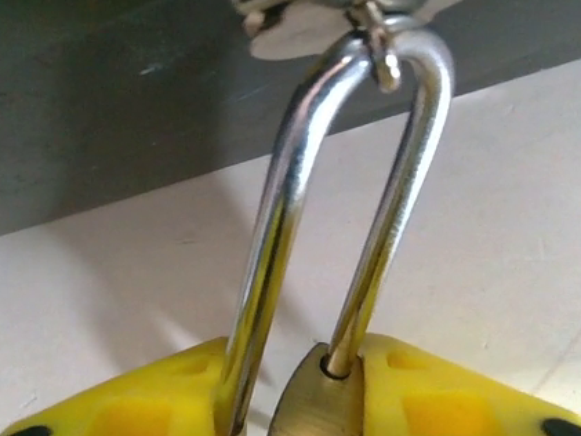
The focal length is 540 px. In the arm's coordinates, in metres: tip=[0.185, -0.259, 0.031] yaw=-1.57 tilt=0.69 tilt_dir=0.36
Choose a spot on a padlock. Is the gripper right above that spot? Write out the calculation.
Padlock: at (315, 429)
Spot straight below the gripper: (296, 363)
Offset right in the picture ≈ 0.007 m
Offset up in the picture ≈ -0.006 m
Picture right, in the arm's axes = (cos(yaw), sin(yaw)) = (cos(-1.57), sin(-1.57)) = (0.001, -1.000)
Picture up, in the arm's axes = (-sin(yaw), cos(yaw)) = (1.000, 0.001)
Move = offset right · picture right + offset up · picture up = 0.007 · (0.001, -1.000) + (-0.006) · (1.000, 0.001) = (-0.006, -0.007) m
Target = tip + move = (0.185, -0.259) + (-0.006, -0.007) = (0.179, -0.266) m
Length of the move = √((-0.006)² + (-0.007)²) = 0.009 m
Lined up (within 0.02 m)? 0.009 < 0.02, so yes
